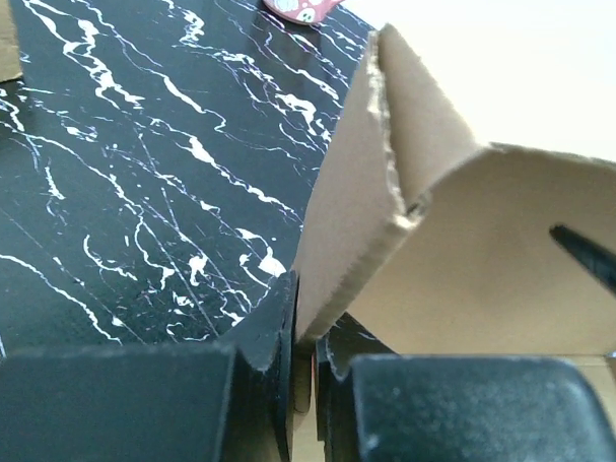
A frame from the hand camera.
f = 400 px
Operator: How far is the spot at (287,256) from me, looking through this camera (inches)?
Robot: 10.7 inches.
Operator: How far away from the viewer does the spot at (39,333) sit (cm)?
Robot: 19.2 centimetres.
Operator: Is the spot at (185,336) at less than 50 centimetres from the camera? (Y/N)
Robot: Y.
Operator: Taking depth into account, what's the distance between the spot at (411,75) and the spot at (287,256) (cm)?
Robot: 20.4 centimetres.
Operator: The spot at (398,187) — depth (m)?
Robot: 0.063 metres.
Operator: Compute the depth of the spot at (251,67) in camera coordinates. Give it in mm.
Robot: 392 millimetres.
